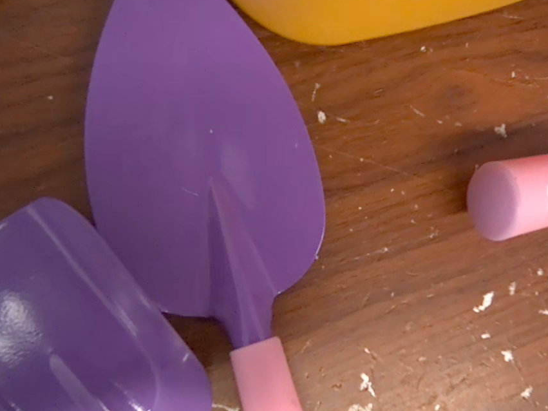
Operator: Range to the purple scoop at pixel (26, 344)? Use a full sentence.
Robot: The distance between the lens and the purple scoop at pixel (26, 344) is 13.1 cm.
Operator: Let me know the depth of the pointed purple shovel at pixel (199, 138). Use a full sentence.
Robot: Measured from the camera, the pointed purple shovel at pixel (199, 138) is 14.4 cm away.
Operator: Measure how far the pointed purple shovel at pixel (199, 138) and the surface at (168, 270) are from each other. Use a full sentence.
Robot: Between the pointed purple shovel at pixel (199, 138) and the surface at (168, 270), the distance is 4.1 cm.
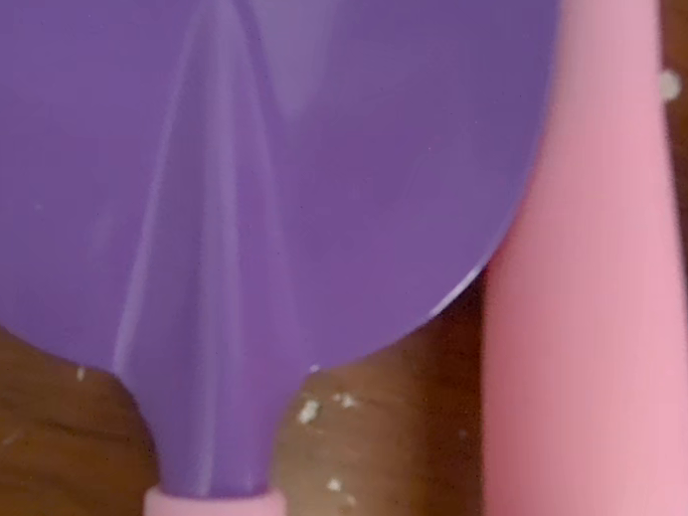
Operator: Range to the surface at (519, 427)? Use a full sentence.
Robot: The distance between the lens and the surface at (519, 427) is 8.6 cm.
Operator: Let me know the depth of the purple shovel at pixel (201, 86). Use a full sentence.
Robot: Measured from the camera, the purple shovel at pixel (201, 86) is 8.0 cm away.
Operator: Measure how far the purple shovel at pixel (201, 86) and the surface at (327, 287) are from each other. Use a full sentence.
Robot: Between the purple shovel at pixel (201, 86) and the surface at (327, 287), the distance is 2.7 cm.
